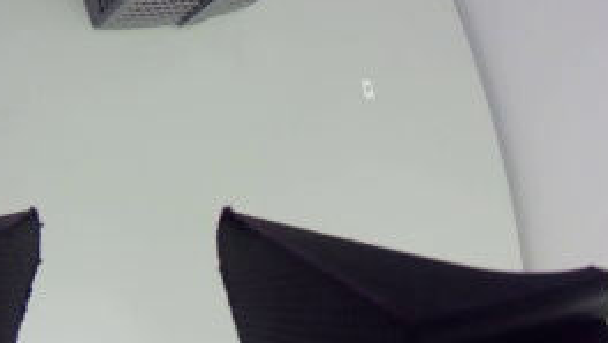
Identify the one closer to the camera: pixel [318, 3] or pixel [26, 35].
pixel [26, 35]
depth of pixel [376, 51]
51.6 centimeters
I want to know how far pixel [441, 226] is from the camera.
54.2 centimeters
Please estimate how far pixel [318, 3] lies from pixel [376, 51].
8.3 centimeters
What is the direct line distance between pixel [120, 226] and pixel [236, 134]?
11.2 centimeters
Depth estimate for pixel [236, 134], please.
37.4 centimeters
